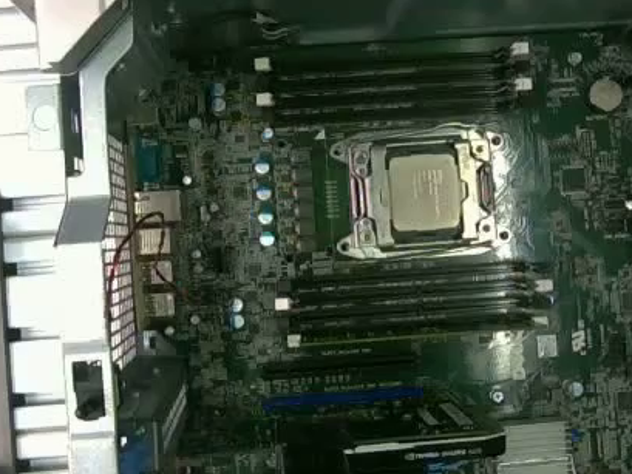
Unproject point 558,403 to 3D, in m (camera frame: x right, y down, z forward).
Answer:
(0.142, 0.098, 0.372)

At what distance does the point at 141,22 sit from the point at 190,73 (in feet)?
0.40

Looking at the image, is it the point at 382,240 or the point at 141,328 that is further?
the point at 382,240

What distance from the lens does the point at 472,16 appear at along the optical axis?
1.096 ft

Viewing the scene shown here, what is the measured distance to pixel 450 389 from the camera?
1.199ft

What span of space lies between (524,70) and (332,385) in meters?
0.21

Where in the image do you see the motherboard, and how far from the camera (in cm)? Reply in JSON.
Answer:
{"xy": [615, 223], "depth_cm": 37.5}

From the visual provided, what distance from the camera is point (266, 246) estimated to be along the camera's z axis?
35.2 centimetres

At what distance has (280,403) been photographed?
35.6cm

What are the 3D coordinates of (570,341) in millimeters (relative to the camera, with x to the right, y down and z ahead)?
(150, 62, 373)

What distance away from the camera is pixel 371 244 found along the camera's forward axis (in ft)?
1.17

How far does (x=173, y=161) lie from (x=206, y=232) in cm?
4.6

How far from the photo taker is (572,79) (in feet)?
1.22

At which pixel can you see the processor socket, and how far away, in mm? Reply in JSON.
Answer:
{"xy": [417, 192], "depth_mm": 357}

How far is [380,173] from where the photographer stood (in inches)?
14.03

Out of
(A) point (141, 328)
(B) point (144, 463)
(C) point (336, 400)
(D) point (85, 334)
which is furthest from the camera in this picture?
(C) point (336, 400)

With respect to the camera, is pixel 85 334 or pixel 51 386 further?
pixel 51 386

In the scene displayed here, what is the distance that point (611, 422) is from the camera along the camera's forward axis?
37.5cm

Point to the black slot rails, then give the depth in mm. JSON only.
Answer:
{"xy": [399, 81], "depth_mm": 362}

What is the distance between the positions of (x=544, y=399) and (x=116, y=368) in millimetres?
264
